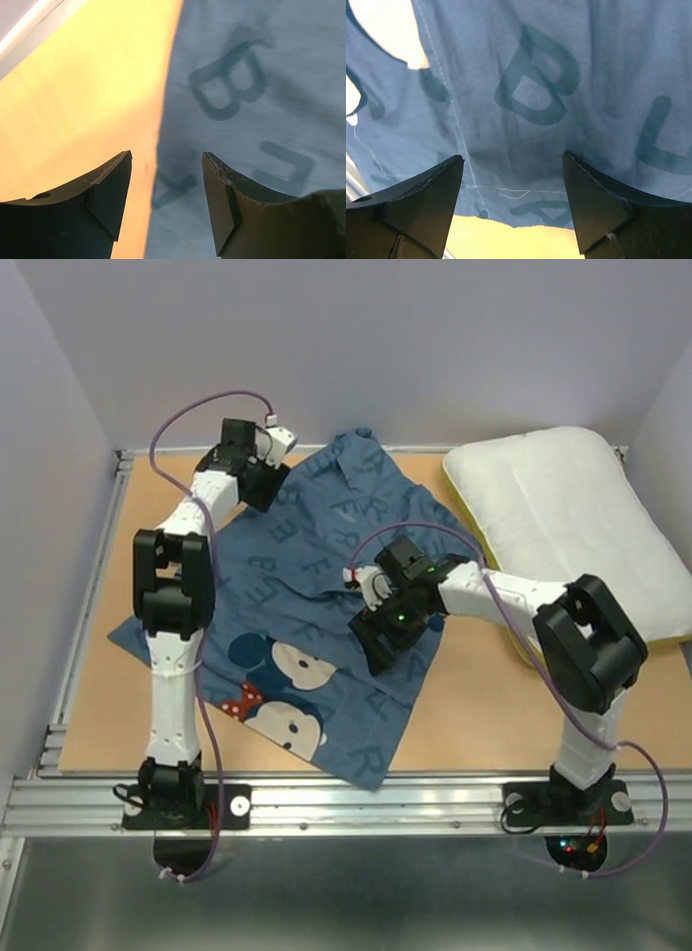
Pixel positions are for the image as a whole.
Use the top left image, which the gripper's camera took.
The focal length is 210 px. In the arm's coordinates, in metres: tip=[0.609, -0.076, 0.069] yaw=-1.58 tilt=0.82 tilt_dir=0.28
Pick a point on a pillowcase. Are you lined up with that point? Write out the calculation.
Pillowcase: at (243, 81)
Where the gripper would land if it went straight down: (181, 143)
Error right in the image ≈ 0.051 m
Error up in the image ≈ 0.052 m
Image right, in the arm's axes = (cos(yaw), sin(yaw)) = (cos(-1.58), sin(-1.58)) = (-0.009, -1.000)
Image up, in the arm's axes = (-sin(yaw), cos(yaw)) = (1.000, -0.009)
Move = error right × image right + error up × image up = 0.051 × (-0.009, -1.000) + 0.052 × (1.000, -0.009) = (0.052, -0.051) m
Goal = tip + move = (0.609, -0.076) + (0.052, -0.051) = (0.661, -0.127) m
Length of the move = √(0.052² + (-0.051)²) = 0.073 m
Lined up (within 0.02 m)? 0.073 ≥ 0.02, so no
